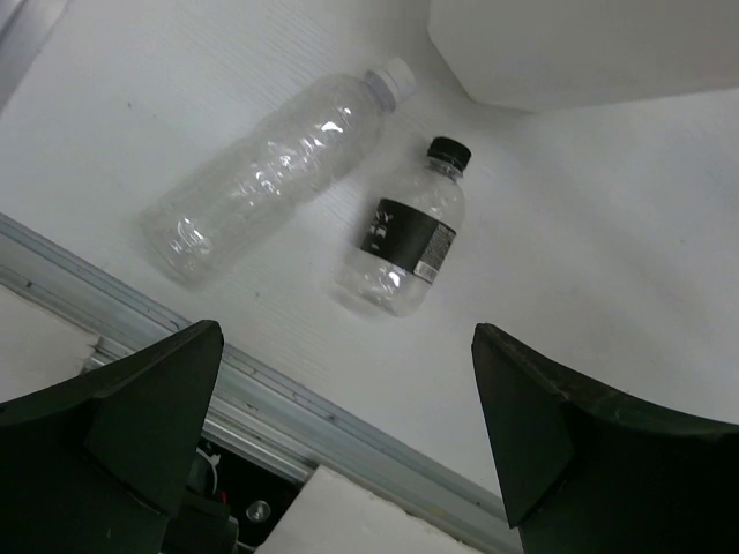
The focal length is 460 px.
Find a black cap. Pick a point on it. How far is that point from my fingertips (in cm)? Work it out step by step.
Where the fingertips would meet: at (344, 332), depth ≈ 14.9 cm
Black cap: at (445, 149), depth ≈ 32.9 cm
Forward = object depth - fingertip depth = 32.9 - 14.9 = 18.0 cm
Right of the fingertips ≈ 6.7 cm
Down from the fingertips ≈ -11.3 cm
Straight-line distance = sqrt(forward^2 + right^2 + down^2) = sqrt(18.0^2 + 6.7^2 + (-11.3)^2) = 22.3 cm
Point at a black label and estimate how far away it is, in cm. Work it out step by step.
Position in the image: (407, 237)
Opposite edges: (373, 222), (445, 257)
Size in pixels = sqrt((445 - 373)^2 + (257 - 222)^2) = 80 px
Actual size ≈ 5.7 cm
Depth = focal length * actual size / size in pixels = 460 * 5.7 / 80 = 32.8 cm
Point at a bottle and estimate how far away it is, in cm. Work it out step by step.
Position in the image: (306, 144)
Opposite edges: (161, 256), (408, 69)
Size in pixels = sqrt((408 - 161)^2 + (256 - 69)^2) = 310 px
Actual size ≈ 22.5 cm
Depth = focal length * actual size / size in pixels = 460 * 22.5 / 310 = 33.4 cm
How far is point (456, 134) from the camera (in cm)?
37.0
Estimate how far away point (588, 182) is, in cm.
39.9
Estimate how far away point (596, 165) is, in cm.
39.8
